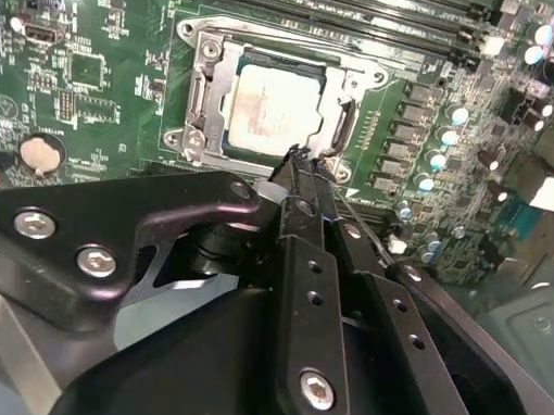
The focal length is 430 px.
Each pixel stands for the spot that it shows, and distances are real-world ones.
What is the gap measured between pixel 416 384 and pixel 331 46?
6.57 inches

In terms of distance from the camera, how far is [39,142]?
0.716ft

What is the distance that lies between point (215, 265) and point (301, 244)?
24 millimetres

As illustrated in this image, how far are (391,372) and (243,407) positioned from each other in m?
0.03

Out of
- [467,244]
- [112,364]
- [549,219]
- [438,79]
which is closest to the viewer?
[112,364]

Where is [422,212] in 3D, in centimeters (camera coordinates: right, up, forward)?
(8.5, -0.3, 25.4)

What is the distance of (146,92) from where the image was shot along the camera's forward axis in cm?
21.2

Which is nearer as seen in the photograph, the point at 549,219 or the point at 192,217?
the point at 192,217

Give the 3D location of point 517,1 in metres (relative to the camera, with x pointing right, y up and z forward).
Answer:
(0.108, 0.092, 0.191)

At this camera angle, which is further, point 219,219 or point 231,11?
point 231,11

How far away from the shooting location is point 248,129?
21.5cm

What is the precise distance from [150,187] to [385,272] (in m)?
0.07

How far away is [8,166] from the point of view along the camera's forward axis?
22.3 cm

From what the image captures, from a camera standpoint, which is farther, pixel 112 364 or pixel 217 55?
pixel 217 55

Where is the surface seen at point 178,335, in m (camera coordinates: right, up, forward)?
(-0.016, -0.021, 0.069)

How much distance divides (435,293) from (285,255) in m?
0.05

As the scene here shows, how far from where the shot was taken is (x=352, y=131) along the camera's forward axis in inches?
8.56

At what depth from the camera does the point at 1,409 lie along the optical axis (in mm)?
151

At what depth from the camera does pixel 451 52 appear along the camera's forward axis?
0.20 metres

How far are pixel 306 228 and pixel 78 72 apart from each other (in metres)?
0.16

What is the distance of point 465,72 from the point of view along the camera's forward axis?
0.21 meters

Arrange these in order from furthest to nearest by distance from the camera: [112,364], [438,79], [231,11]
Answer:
[438,79]
[231,11]
[112,364]

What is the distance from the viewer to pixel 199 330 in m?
0.07
